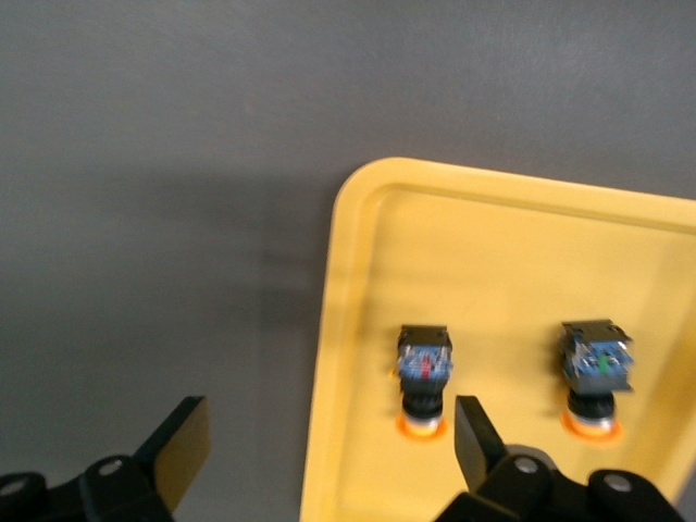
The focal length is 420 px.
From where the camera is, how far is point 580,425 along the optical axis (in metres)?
0.29

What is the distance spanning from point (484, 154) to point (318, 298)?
0.15 m

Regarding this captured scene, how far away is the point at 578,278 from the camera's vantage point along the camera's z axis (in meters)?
0.28

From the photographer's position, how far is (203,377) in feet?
1.11

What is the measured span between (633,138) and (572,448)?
0.23m

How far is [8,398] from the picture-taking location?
37.0cm

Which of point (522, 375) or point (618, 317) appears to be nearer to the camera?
point (618, 317)

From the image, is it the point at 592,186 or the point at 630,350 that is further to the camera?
the point at 630,350

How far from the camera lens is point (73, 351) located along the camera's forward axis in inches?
13.57

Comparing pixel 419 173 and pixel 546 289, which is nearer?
pixel 419 173

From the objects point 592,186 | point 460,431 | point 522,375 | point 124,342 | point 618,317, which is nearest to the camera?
point 460,431

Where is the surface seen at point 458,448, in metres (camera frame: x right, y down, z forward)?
(0.037, 0.064, 0.144)

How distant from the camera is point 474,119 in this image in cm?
25.2

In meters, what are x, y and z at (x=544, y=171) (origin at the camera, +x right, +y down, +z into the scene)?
(0.119, -0.056, 0.259)

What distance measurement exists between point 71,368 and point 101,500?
31.9cm

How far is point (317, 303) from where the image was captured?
0.31m

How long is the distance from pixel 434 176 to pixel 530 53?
0.291 feet

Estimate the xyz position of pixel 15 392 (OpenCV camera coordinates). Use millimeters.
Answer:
(-294, 114, 366)

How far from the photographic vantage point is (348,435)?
34.5 cm

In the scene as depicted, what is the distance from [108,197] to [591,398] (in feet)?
1.18

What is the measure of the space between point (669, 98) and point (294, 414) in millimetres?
333

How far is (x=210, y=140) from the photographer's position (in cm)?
27.3

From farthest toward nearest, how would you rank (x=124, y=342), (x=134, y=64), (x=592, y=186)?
(x=124, y=342) → (x=134, y=64) → (x=592, y=186)
